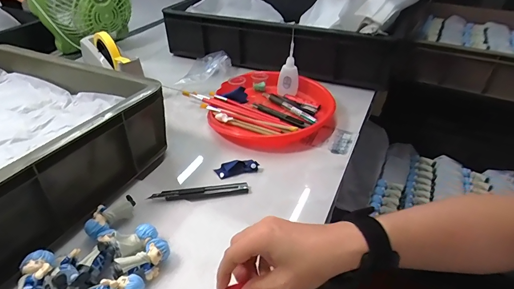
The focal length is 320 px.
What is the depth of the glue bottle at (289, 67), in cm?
66.1
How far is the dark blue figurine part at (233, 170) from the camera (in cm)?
49.2
